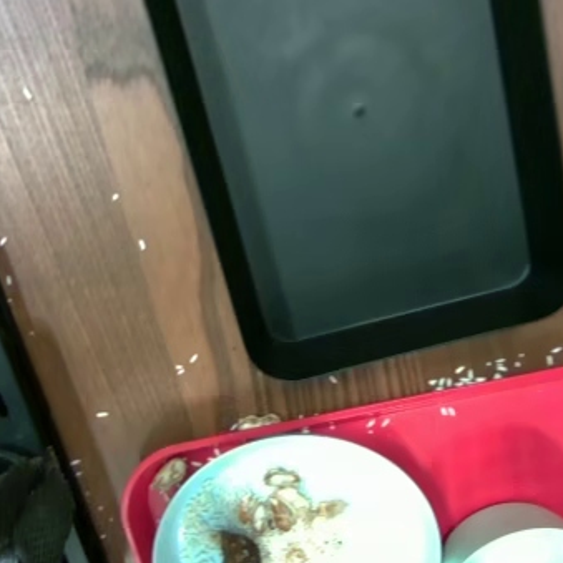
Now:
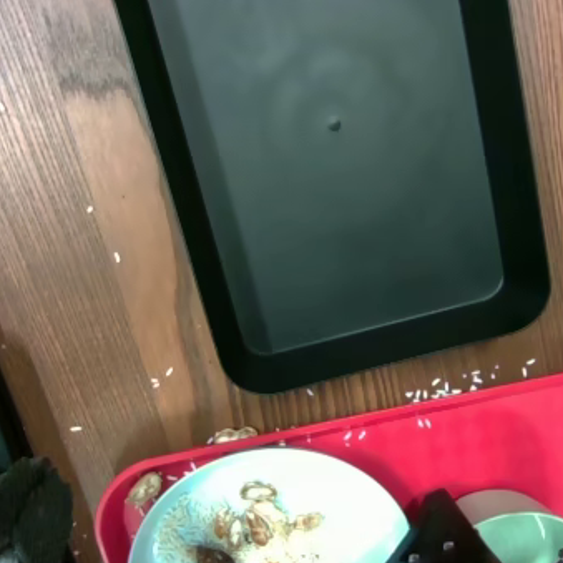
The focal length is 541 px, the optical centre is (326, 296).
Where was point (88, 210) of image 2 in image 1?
[114, 197]
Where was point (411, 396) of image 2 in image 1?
[434, 383]
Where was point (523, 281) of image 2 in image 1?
[550, 269]
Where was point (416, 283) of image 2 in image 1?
[440, 270]
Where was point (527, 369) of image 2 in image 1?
[552, 357]
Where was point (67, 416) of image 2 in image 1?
[93, 401]
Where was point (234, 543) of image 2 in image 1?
[258, 529]
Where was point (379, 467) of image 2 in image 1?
[403, 455]
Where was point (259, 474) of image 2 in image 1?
[283, 460]
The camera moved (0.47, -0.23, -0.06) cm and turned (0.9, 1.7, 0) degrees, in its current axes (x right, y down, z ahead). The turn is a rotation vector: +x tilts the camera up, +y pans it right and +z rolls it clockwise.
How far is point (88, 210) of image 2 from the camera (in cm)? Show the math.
Match in image 1: (114, 197)
Lens distortion: small
With the camera's turn undone = (114, 197) rotated by (-0.9, -1.7, 0) degrees = (96, 205)
Disparity in x = 96 − 88 = 8 px, too small to triangulate
Depth ≈ 31.1 cm
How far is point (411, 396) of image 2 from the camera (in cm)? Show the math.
Match in image 1: (434, 383)
Lens distortion: small
With the camera's turn undone = (434, 383) rotated by (-0.9, -1.7, 0) degrees = (418, 391)
Disparity in x = 418 − 411 = 7 px, too small to triangulate
Depth ≈ 35.0 cm
